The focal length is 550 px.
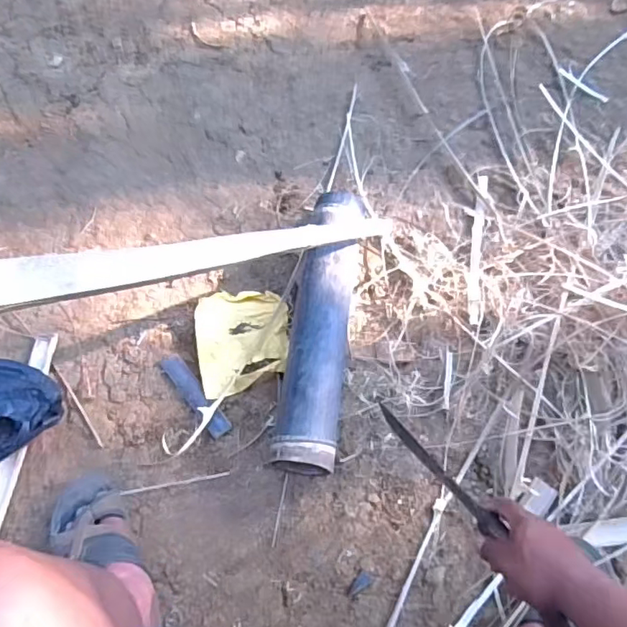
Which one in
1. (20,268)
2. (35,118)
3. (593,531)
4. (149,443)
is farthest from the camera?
(35,118)

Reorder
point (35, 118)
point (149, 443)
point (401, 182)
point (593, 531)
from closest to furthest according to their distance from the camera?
point (593, 531) → point (149, 443) → point (401, 182) → point (35, 118)

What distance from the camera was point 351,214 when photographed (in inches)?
37.23

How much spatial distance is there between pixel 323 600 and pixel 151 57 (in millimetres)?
1260

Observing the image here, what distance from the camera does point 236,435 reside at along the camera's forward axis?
0.865 meters

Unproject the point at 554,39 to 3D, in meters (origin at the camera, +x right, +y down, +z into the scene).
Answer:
(0.578, -0.654, 1.306)

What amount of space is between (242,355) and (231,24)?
95.4 centimetres

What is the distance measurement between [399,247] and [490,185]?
0.817 ft

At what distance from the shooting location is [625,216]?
0.989 meters

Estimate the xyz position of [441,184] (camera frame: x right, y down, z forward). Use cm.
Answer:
(25.7, -25.9, 109.6)

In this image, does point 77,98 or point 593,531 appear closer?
point 593,531

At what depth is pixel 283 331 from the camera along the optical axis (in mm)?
929

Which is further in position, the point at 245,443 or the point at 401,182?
the point at 401,182

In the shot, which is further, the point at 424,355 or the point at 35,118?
the point at 35,118

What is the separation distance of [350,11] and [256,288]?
849 mm

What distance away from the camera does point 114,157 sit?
1186 mm

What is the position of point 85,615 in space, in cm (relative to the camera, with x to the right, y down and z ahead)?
(-15.6, 20.7, 37.5)

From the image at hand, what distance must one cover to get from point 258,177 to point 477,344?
21.95 inches

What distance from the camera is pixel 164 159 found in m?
1.171

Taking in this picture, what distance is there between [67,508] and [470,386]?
632 millimetres

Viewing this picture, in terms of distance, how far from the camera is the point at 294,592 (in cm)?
75.5

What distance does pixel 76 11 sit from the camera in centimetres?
146.6

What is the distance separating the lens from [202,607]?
2.484 feet
